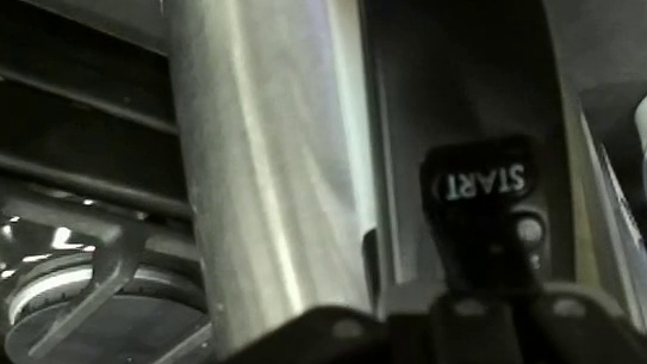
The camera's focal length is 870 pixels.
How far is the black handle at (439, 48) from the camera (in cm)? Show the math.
True size: about 3.8 cm
Opposite edges: (366, 62), (548, 29)
Size in pixels = sqrt((548 - 366)^2 + (62 - 29)^2) = 185 px
Depth = focal length * true size / size in pixels = 870 * 3.8 / 185 = 17.9 cm
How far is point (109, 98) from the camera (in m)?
0.370
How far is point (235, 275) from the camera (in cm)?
27.9
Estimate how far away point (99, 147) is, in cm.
35.5
